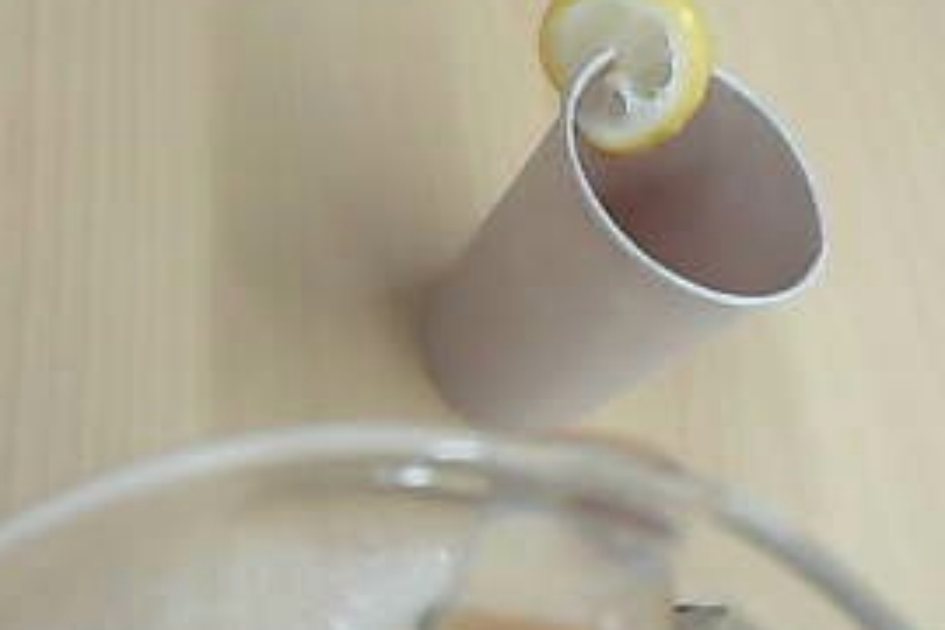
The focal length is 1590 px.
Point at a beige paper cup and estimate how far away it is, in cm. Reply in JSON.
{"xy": [607, 260], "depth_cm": 35.2}
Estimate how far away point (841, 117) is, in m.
0.593
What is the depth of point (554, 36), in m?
0.384
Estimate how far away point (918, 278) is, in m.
0.567
